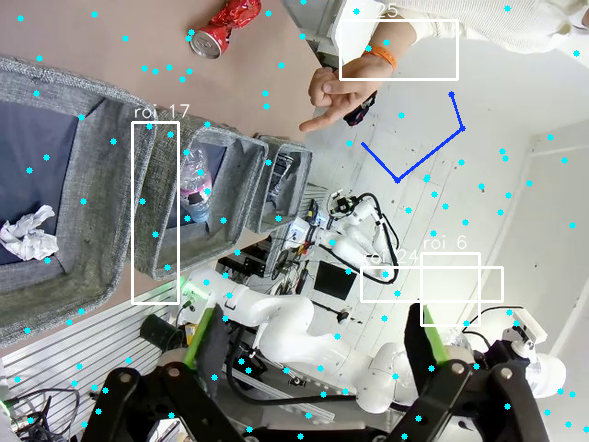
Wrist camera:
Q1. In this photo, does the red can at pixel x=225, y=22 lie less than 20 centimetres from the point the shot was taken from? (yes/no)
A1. no

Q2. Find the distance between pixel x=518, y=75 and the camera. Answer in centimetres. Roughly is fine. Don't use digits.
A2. two hundred nineteen centimetres

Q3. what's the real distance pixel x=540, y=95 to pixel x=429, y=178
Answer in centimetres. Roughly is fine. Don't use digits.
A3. one hundred fifty-seven centimetres

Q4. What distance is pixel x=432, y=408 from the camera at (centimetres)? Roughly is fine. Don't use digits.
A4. eight centimetres

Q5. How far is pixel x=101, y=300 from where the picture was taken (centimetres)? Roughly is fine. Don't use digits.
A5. thirty-two centimetres

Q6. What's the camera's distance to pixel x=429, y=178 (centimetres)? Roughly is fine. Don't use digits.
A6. three hundred fifty-two centimetres

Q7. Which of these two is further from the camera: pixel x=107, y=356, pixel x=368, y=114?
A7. pixel x=368, y=114

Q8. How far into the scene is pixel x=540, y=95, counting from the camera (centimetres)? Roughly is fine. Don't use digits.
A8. two hundred twenty-eight centimetres

